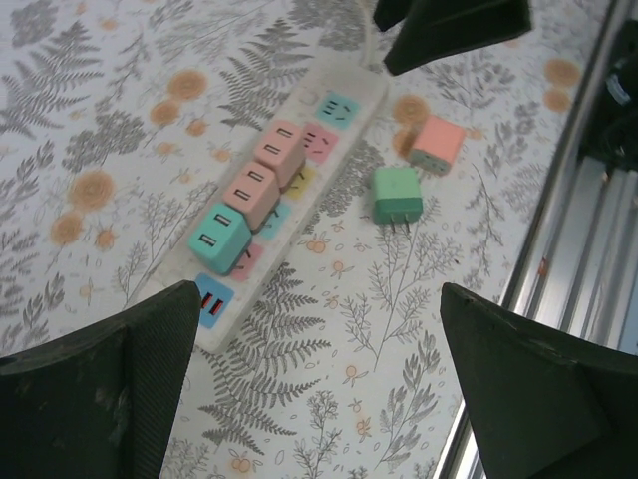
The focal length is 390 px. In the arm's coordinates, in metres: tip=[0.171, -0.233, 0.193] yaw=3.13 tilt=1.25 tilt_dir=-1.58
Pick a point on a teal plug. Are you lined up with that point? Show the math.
Teal plug: at (221, 238)
Going straight down, the gripper lands at: (320, 346)
Error right in the image ≈ -0.068 m
Error up in the image ≈ 0.064 m
Image right, in the arm's axes = (cos(yaw), sin(yaw)) = (cos(3.13), sin(3.13)) = (-1.000, 0.012)
Image up, in the arm's axes = (-sin(yaw), cos(yaw)) = (-0.012, -1.000)
Move = error right × image right + error up × image up = -0.068 × (-1.000, 0.012) + 0.064 × (-0.012, -1.000) = (0.067, -0.065) m
New position = tip + move = (0.171, -0.233) + (0.067, -0.065) = (0.238, -0.298) m
Distance to move = √(0.067² + (-0.065)²) = 0.093 m
Lined up (within 0.02 m)? 0.093 ≥ 0.02, so no
